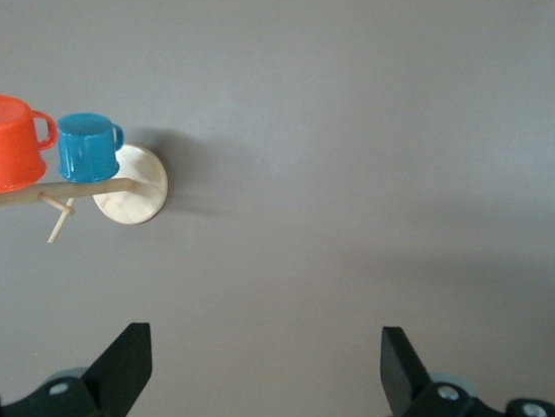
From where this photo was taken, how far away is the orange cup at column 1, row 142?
354 mm
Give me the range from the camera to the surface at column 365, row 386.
629 mm
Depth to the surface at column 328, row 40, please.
577 mm
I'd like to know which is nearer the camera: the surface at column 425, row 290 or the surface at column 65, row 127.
the surface at column 65, row 127
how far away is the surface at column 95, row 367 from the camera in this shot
120 mm
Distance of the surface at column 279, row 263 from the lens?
629 mm
